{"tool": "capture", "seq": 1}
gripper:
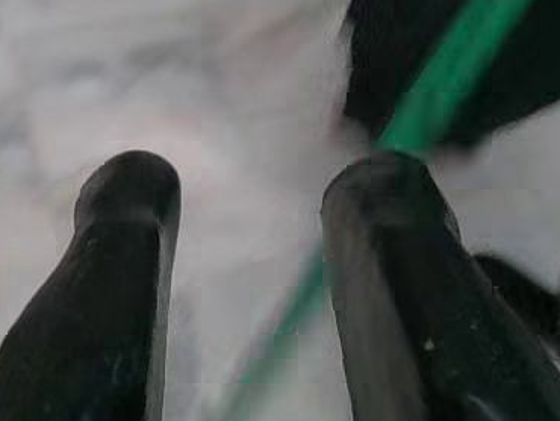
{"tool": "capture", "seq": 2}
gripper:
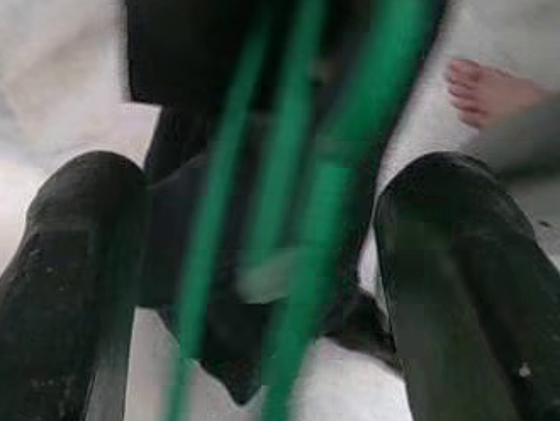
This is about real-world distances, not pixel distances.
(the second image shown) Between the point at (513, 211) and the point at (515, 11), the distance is 1003 mm.
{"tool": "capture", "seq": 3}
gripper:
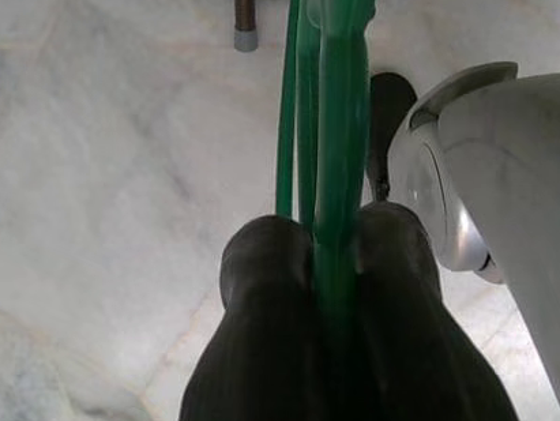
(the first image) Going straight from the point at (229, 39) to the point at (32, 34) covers 284 mm.
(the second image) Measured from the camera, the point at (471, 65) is 940 mm away.
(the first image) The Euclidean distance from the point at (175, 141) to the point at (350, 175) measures 711 mm.
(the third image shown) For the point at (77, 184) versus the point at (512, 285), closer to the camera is the point at (512, 285).
